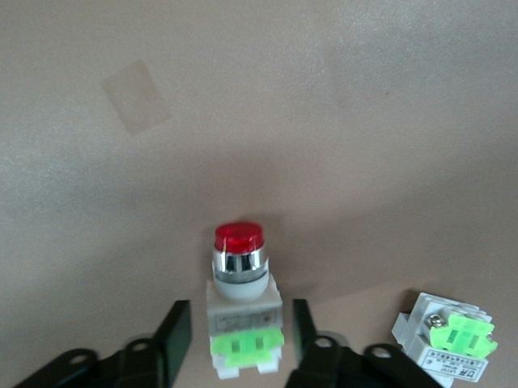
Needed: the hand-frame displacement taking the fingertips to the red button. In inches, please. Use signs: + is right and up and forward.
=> (-0.1, 1.7, -0.5)
